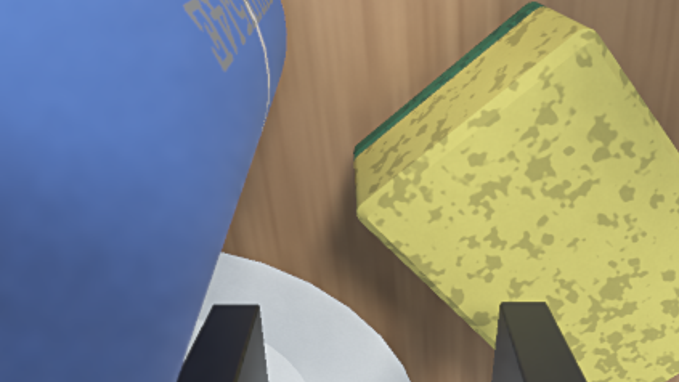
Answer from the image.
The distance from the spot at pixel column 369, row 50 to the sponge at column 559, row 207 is 5.4 centimeters.
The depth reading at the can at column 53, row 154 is 3.1 centimeters.
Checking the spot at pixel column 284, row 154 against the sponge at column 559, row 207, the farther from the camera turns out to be the spot at pixel column 284, row 154.
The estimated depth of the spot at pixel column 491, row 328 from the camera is 12.2 centimeters.
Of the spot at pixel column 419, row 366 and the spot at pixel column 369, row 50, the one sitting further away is the spot at pixel column 419, row 366.
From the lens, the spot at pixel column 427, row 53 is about 12.7 centimeters away.
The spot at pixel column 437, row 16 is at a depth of 12.3 centimeters.
